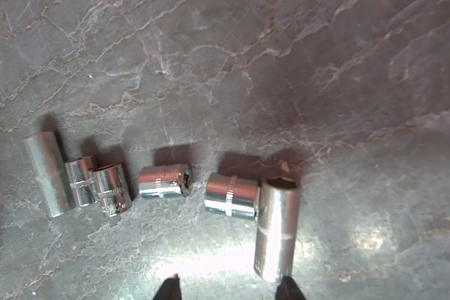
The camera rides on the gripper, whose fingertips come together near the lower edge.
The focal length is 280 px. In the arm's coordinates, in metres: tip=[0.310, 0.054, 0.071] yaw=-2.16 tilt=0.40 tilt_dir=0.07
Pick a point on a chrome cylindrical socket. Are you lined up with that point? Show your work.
Chrome cylindrical socket: at (280, 192)
Where the gripper would land: (251, 228)
Gap right in the picture ≈ 0.014 m
Gap up in the picture ≈ 0.021 m
Picture right, in the arm's axes = (cos(yaw), sin(yaw)) = (cos(-2.16), sin(-2.16)) = (-0.556, -0.831)
Picture up, in the arm's axes = (-sin(yaw), cos(yaw)) = (0.831, -0.556)
Move = gap right · picture right + gap up · picture up = 0.014 · (-0.556, -0.831) + 0.021 · (0.831, -0.556) = (0.010, -0.023) m
Goal = tip + move = (0.310, 0.054) + (0.010, -0.023) = (0.320, 0.031) m
Distance to move = √(0.010² + (-0.023)²) = 0.025 m
Lined up (within 0.02 m)? 0.025 ≥ 0.02, so no
